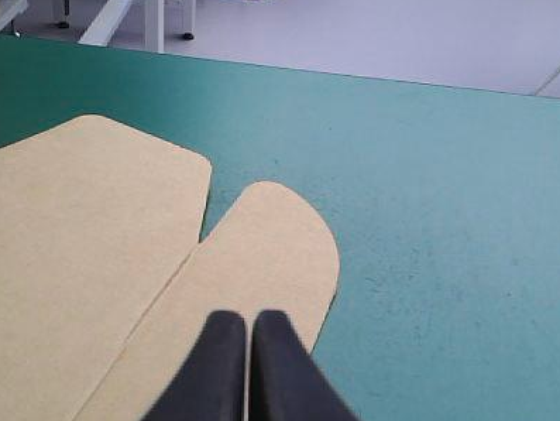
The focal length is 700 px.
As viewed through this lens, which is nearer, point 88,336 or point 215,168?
point 88,336

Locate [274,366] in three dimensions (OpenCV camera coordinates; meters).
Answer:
(-0.001, 0.022, 0.099)

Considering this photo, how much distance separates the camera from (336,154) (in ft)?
2.033

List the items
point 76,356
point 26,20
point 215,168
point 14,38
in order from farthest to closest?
point 26,20 > point 14,38 > point 215,168 > point 76,356

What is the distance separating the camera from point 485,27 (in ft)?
10.171

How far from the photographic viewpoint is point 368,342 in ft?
1.403

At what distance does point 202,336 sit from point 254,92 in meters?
0.622

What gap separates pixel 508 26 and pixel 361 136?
9.091 ft

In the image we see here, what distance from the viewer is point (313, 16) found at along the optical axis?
3003 mm

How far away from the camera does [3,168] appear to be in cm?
53.5

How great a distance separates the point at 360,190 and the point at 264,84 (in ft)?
0.700

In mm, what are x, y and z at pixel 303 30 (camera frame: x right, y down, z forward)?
(99, -743, 2856)

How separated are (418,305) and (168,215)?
187mm

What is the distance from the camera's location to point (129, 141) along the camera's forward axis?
1.952 feet

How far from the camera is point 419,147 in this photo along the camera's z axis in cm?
64.9

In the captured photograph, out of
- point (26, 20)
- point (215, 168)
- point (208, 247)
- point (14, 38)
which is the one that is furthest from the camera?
point (26, 20)

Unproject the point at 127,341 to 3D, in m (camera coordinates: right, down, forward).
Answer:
(-0.088, 0.075, 0.402)

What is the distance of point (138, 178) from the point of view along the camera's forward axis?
54.8 centimetres

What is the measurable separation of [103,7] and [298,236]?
2497 mm

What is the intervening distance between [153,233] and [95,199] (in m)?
0.061

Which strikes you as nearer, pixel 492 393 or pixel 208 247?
pixel 492 393

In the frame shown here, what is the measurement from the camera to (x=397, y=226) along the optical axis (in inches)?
21.07
